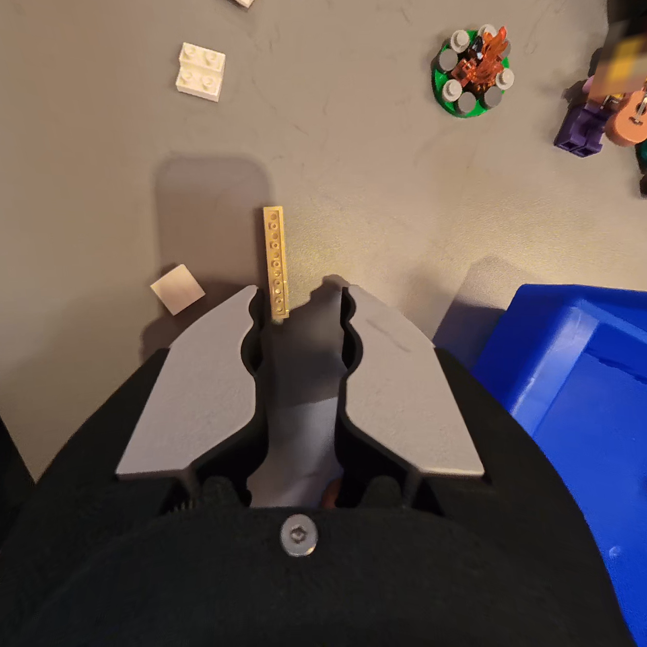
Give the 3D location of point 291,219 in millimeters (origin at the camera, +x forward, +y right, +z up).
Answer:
(141, -15, 46)

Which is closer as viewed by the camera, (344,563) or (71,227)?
(344,563)

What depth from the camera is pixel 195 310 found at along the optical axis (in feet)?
0.467

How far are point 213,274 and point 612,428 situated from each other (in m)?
0.216

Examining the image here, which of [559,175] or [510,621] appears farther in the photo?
[559,175]

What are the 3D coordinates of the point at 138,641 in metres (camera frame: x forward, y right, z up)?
(0.040, -0.023, -0.039)

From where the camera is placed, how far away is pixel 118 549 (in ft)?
0.157

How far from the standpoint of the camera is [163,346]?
14.4 cm

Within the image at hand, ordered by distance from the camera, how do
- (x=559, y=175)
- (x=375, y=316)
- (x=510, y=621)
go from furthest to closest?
(x=559, y=175), (x=375, y=316), (x=510, y=621)

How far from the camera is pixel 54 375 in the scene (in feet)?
0.457

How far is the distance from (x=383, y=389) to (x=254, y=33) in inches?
5.70

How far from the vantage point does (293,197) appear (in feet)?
0.455

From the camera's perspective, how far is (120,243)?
0.434ft

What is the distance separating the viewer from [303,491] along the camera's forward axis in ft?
0.554

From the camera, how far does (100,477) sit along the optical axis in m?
0.060

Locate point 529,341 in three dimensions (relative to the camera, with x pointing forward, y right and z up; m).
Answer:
(0.118, 0.071, -0.006)

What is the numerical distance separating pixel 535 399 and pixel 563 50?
0.490ft

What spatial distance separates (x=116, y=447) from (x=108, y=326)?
9.4cm

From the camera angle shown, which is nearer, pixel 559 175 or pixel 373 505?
pixel 373 505

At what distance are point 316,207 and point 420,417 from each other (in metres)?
0.101

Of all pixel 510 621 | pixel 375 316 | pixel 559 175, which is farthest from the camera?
pixel 559 175

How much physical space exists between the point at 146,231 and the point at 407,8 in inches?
5.59

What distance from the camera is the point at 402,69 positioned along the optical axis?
13.4cm
